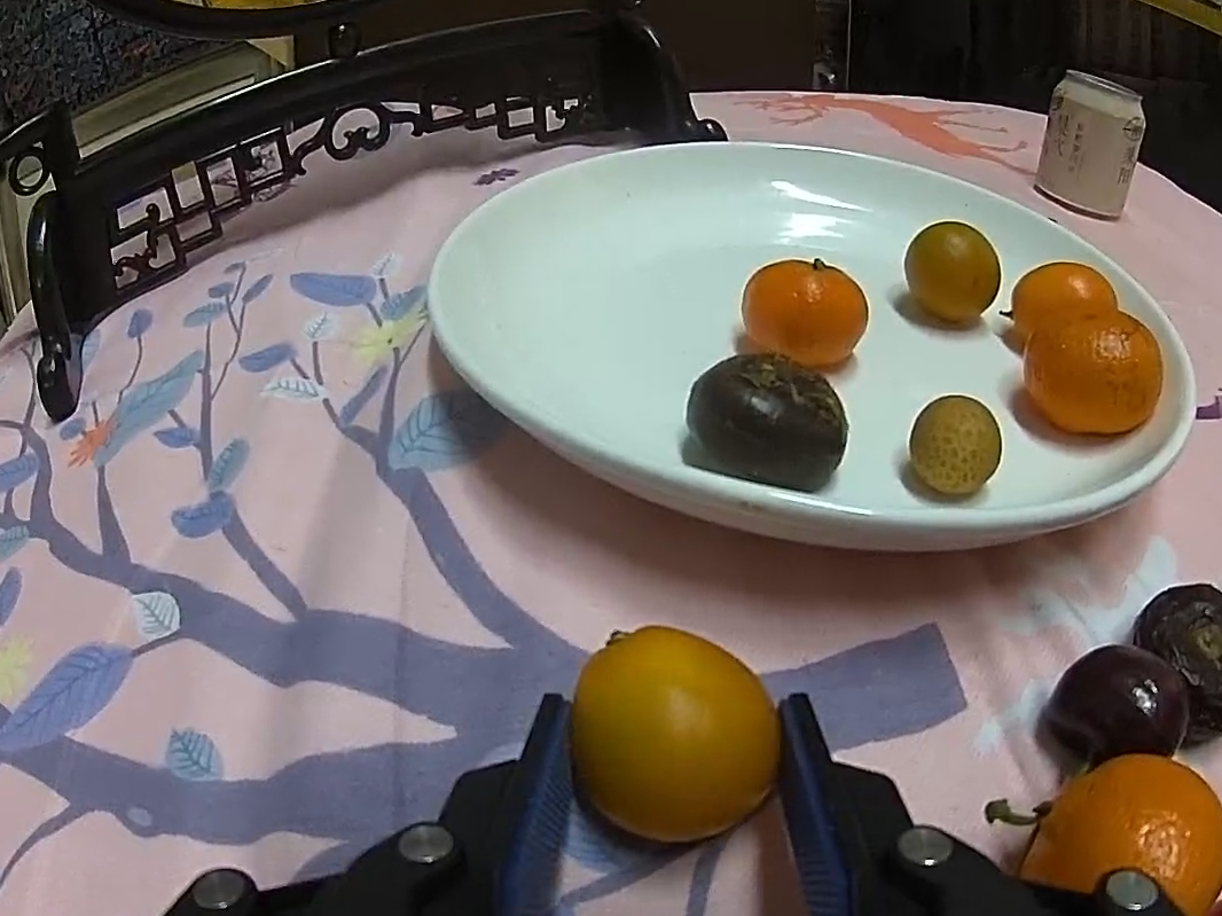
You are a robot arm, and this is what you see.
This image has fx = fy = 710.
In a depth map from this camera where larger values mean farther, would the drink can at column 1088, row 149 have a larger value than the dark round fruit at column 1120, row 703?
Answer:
yes
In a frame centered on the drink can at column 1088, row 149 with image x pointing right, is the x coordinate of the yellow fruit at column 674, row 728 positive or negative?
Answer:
negative
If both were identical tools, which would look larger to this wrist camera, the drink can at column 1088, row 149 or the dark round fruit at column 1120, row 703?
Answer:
the dark round fruit
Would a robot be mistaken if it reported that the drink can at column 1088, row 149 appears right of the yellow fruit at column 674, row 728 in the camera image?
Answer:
no
